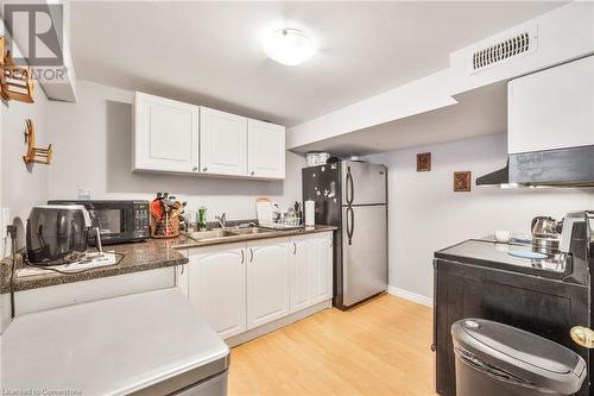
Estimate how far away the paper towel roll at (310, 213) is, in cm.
307.9
